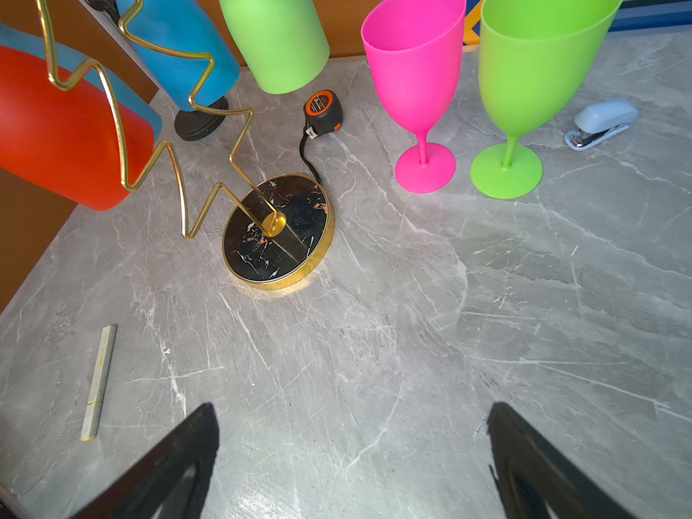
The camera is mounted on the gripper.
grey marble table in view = 1.
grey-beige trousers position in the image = No grey-beige trousers visible.
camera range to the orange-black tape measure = 42.1 cm.
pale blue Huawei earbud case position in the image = Not visible.
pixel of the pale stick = 97,382
